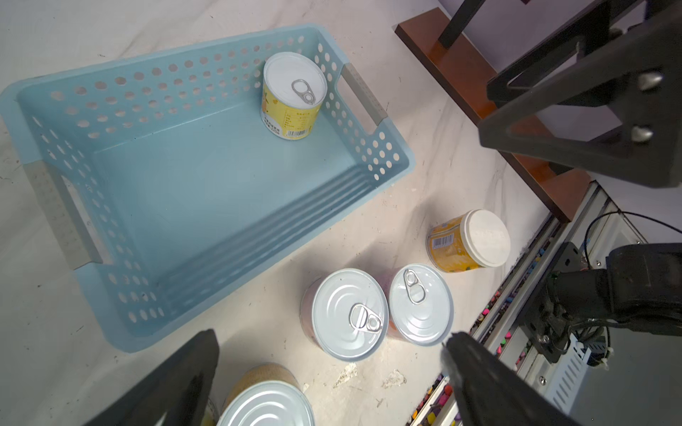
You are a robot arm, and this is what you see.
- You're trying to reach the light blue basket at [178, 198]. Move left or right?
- Left.
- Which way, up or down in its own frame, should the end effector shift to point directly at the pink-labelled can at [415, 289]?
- Down.
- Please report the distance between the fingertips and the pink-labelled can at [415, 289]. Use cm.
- 17.7 centimeters.
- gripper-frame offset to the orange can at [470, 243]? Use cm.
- Right by 15.4 centimeters, down by 6.7 centimeters, forward by 16.6 centimeters.
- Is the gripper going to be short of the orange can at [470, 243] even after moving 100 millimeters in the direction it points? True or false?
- True.
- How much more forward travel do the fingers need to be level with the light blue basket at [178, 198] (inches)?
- 6.9 inches.
